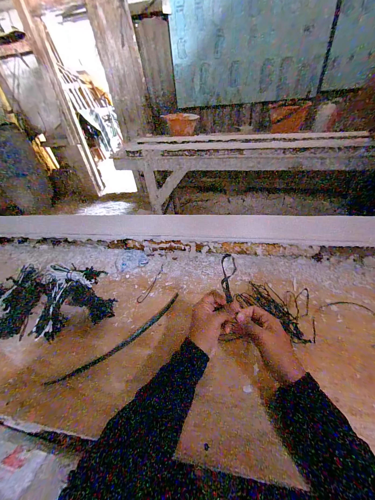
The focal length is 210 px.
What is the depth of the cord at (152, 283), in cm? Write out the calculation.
Edge pixels: (163, 266), (137, 303)
True size ≈ 12.4 cm
Size in pixels = √((163 − 137)² + (303 − 266)²) = 45 px
Depth = focal length × true size ÷ size in pixels = 210 × 12.4 ÷ 45 = 57.9 cm
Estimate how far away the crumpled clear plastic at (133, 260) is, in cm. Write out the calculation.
Edge pixels: (115, 267), (145, 254)
True size ≈ 9.9 cm
Size in pixels = √((145 − 115)² + (267 − 254)²) = 33 px
Depth = focal length × true size ÷ size in pixels = 210 × 9.9 ÷ 33 = 63.0 cm
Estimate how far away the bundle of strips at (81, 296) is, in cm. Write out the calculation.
Edge pixels: (40, 314), (114, 314)
True size ≈ 18.6 cm
Size in pixels = 114 − 40 = 74 px
Depth = focal length × true size ÷ size in pixels = 210 × 18.6 ÷ 74 = 52.8 cm
